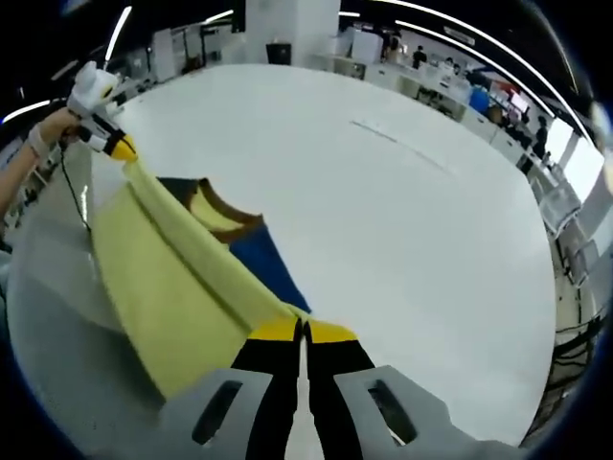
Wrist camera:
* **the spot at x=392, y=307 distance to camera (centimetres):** 18.9
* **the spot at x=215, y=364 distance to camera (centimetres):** 13.3
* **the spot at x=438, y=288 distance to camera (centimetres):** 20.0
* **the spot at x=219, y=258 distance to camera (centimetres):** 16.4
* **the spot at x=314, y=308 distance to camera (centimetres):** 18.7
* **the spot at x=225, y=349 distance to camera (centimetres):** 14.2
